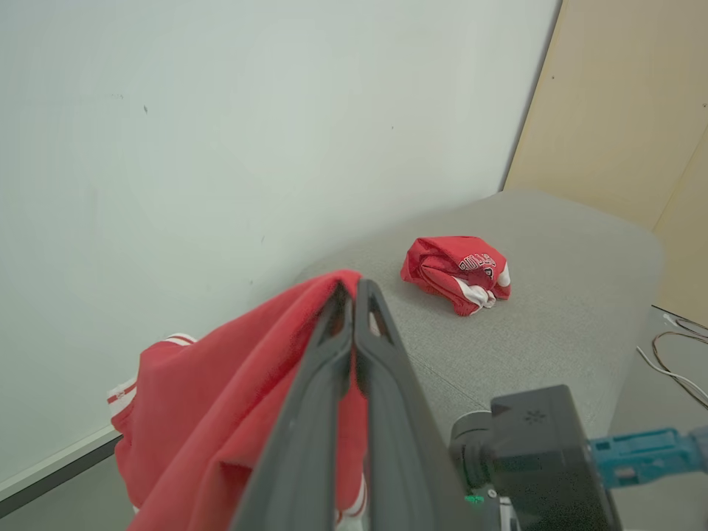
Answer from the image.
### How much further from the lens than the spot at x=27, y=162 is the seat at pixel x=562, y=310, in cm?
22.6

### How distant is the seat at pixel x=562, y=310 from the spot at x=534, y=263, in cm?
16.6

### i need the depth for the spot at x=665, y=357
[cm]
114.7

